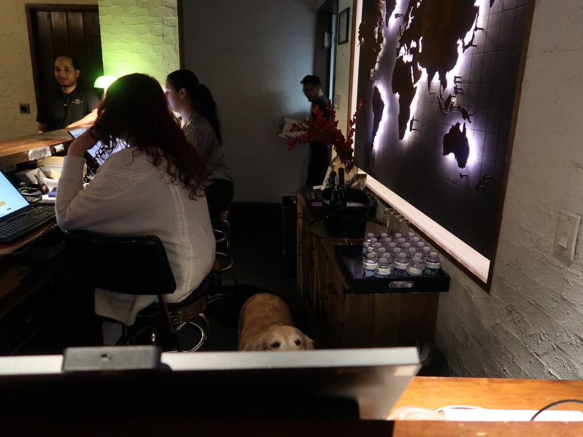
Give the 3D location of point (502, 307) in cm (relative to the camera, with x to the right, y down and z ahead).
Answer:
(70, 30, 143)

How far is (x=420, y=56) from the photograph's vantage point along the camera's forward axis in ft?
6.99

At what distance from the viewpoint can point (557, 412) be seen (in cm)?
93

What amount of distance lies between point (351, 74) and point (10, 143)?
2.46 m

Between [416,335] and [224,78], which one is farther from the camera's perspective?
[224,78]

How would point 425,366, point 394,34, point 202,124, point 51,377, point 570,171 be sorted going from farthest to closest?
1. point 202,124
2. point 394,34
3. point 425,366
4. point 570,171
5. point 51,377

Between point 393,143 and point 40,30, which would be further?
point 40,30

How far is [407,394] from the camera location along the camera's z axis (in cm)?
101

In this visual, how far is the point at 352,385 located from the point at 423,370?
144 cm

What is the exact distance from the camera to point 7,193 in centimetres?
211

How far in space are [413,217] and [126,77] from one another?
1.51 m

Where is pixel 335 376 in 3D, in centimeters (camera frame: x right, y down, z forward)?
(5, 18, 51)

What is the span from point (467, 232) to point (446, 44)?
0.82 metres

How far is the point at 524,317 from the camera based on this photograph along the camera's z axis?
1325 millimetres

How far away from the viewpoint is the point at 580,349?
3.61ft

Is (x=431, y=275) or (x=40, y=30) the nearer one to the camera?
(x=431, y=275)

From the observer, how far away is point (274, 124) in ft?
17.4

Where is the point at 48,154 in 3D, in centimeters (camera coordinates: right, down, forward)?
(-146, -39, 266)

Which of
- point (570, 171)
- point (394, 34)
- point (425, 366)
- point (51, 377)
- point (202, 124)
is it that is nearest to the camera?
point (51, 377)

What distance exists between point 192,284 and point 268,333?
388mm

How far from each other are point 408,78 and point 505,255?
50.3 inches

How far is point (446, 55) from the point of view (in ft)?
6.15

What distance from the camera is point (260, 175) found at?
216 inches
